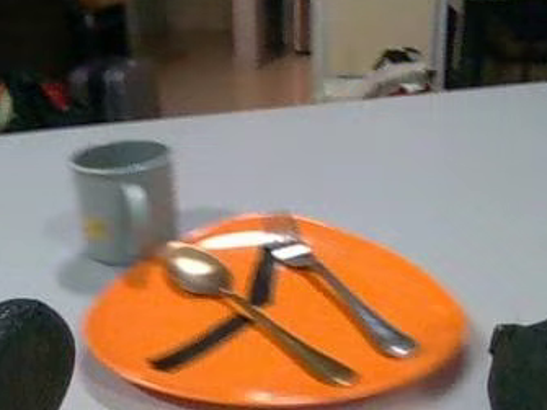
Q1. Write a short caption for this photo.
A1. Cutlery on an orange plate

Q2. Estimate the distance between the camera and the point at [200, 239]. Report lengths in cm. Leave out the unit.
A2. 48.7

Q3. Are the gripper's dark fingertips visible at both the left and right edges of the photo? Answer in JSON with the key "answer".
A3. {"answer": "yes"}

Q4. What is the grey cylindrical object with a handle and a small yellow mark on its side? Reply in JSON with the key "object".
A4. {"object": "mug"}

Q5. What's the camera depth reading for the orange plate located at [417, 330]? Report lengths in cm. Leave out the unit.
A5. 39.3

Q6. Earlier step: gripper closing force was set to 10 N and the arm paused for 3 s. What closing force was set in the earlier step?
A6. 10 N

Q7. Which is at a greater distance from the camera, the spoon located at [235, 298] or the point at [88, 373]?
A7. spoon located at [235, 298]

